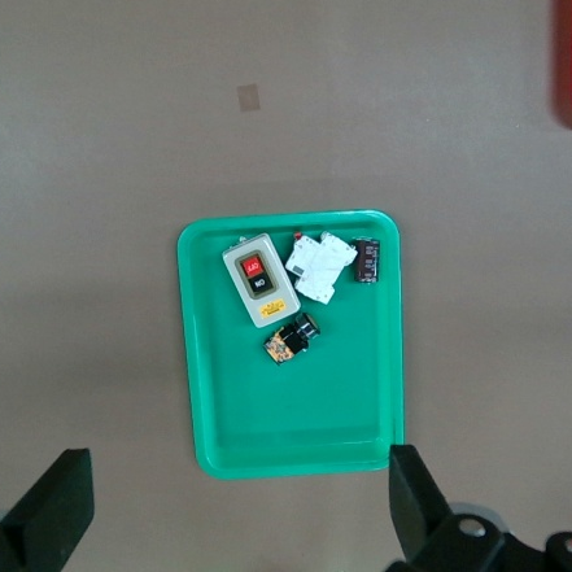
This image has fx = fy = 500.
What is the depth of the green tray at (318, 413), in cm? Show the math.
True span ~ 33.1 cm
Edge pixels: (286, 214), (301, 474)
Span in the image = sqrt((301 - 286)**2 + (474 - 214)**2) = 260 px
Distance = focal length * true span / span in the image = 500 * 33.1 / 260 = 63.7 cm
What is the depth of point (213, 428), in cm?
64.7
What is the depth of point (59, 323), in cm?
63.4
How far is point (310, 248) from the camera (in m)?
0.592
